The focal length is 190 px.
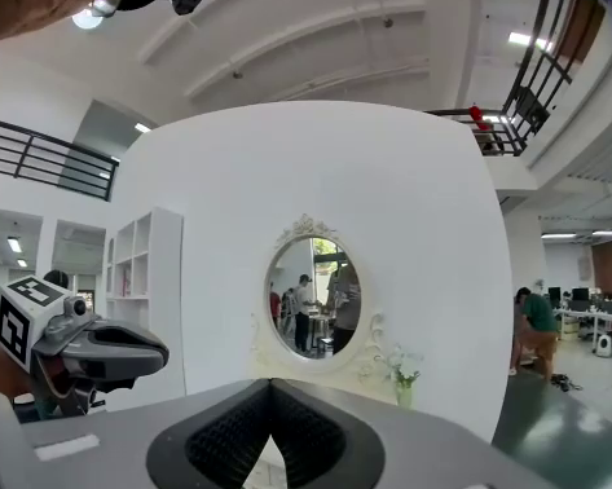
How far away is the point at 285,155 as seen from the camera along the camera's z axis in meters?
1.100

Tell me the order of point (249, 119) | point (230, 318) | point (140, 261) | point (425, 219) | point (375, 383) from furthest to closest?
point (249, 119) → point (140, 261) → point (230, 318) → point (425, 219) → point (375, 383)

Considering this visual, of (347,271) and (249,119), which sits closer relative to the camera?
(347,271)

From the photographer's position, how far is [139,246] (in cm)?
117.1

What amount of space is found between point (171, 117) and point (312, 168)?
13.737 feet

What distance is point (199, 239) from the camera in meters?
1.205

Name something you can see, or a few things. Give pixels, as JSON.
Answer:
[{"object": "mirror", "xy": [311, 298]}]

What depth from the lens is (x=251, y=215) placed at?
1077mm

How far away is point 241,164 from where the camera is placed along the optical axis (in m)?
1.208

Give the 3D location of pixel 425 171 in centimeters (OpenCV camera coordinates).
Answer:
(54.5, -34.3, 84.1)

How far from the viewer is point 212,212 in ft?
3.956

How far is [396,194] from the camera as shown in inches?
33.48

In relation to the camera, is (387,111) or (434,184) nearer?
(434,184)

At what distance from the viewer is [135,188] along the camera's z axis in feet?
6.059

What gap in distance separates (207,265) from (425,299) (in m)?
1.176

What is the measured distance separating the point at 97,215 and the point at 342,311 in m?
3.681

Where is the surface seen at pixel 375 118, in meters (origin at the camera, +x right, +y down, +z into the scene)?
(0.391, -0.691, 0.995)

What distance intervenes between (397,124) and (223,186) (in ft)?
3.572
